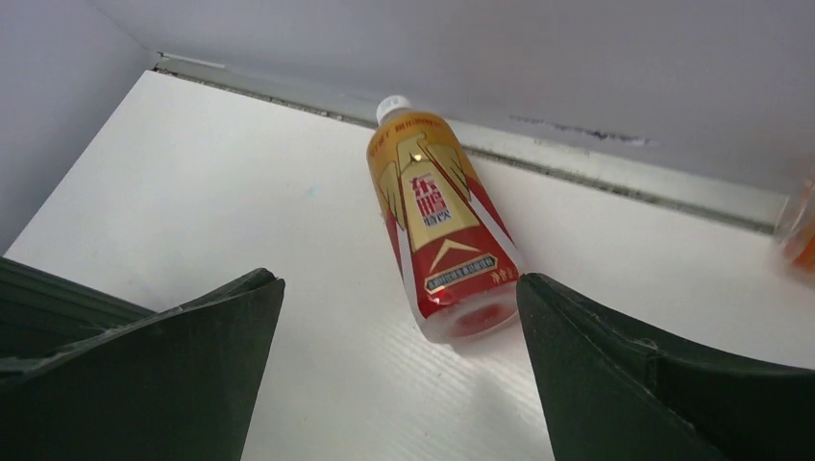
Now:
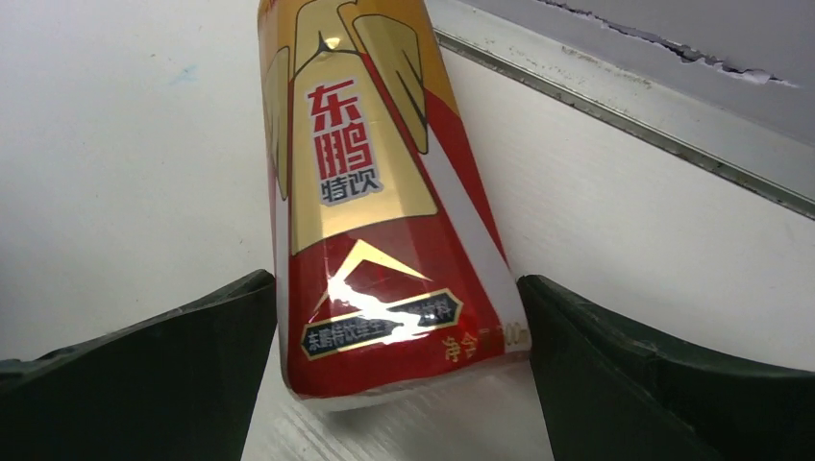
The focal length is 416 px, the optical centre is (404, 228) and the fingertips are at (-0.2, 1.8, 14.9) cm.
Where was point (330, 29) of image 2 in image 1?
[415, 151]
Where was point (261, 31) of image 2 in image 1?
[372, 158]
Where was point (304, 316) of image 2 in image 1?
[424, 275]
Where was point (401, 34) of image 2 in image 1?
[448, 150]
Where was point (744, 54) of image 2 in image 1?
[629, 129]
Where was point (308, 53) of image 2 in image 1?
[406, 163]
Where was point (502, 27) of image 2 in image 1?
[497, 136]
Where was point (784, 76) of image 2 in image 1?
[652, 138]
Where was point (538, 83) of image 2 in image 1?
[523, 163]
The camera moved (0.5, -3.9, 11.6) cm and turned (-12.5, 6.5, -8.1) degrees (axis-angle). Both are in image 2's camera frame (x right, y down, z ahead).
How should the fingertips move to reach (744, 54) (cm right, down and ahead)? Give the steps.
Match in image 1: (629, 129)
Lens distortion: small
With the camera's turn undone = (629, 129) rotated by (12.5, -6.5, 8.1) degrees = (602, 66)
Shift in x = 602 − 744 = -142 px
Pixels from centre = 602 − 404 = 198 px
Depth = (focal length × move right − pixels from centre × move ahead) / shift = (416 × 0.5 − 198 × 11.6) / (-142) = (208 − 2296.8) / (-142) = -2088.8 / (-142) = 14.7 cm
Right of the camera ≈ 12.2 cm
Down from the camera ≈ -6.3 cm
Offset = (right, down, depth) − fingertips = (12.2, -6.3, 14.7) − (-0.2, 1.8, 14.9) = (12.4, -8.1, -0.2) cm
If I closed now, would that point be between the fingertips? no
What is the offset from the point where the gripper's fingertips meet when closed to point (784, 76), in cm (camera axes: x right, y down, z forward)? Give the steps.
Match in image 1: (652, 138)
Lens distortion: small
With the camera's turn undone = (652, 138) rotated by (12.5, -6.5, 8.1) degrees = (621, 80)
Shift in x = 621 − 784 = -163 px
Pixels from centre = 621 − 404 = 217 px
Depth = (focal length × move right − pixels from centre × move ahead) / shift = (416 × 0.5 − 217 × 11.6) / (-163) = (208 − 2517.2) / (-163) = -2309.2 / (-163) = 14.2 cm
Right of the camera ≈ 13.2 cm
Down from the camera ≈ -5.3 cm
Offset = (right, down, depth) − fingertips = (13.2, -5.3, 14.2) − (-0.2, 1.8, 14.9) = (13.4, -7.1, -0.7) cm
If I closed now, would that point be between the fingertips? no
